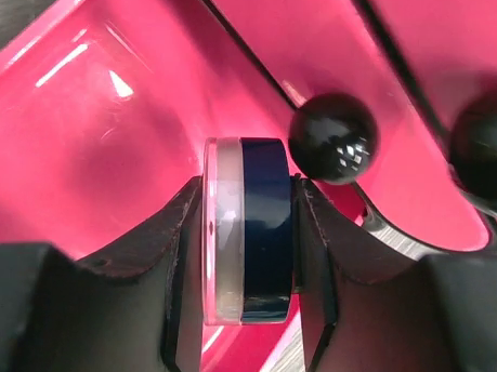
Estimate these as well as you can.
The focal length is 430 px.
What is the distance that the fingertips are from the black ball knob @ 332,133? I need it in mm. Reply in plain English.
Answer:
The black ball knob @ 332,133 is located 37 mm from the end effector's fingertips.
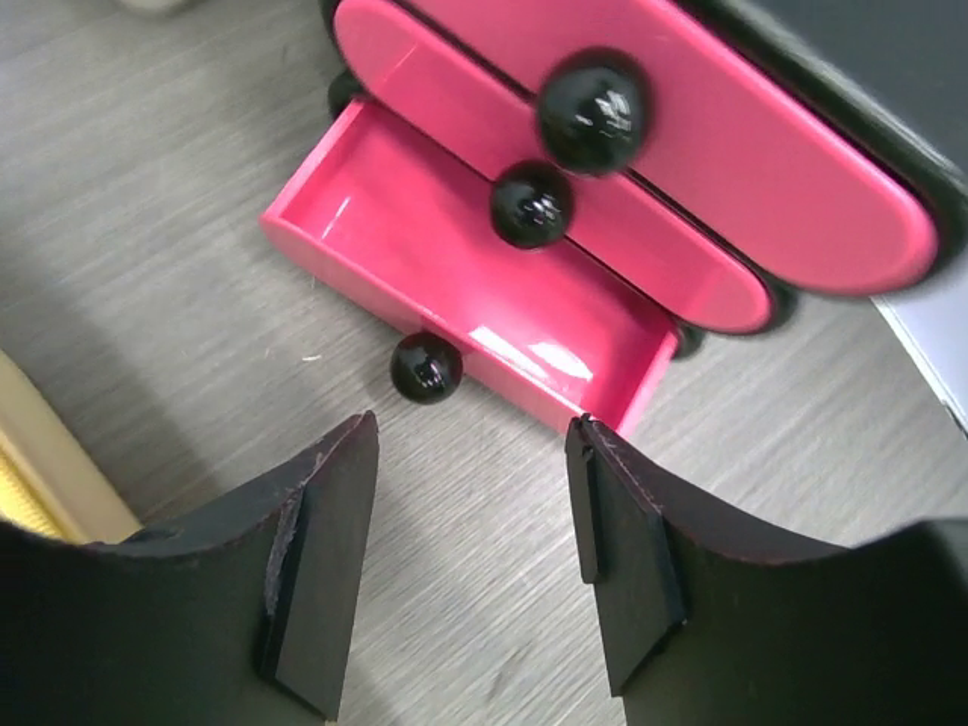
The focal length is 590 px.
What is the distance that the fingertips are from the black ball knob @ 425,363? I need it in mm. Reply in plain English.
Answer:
The black ball knob @ 425,363 is located 94 mm from the end effector's fingertips.
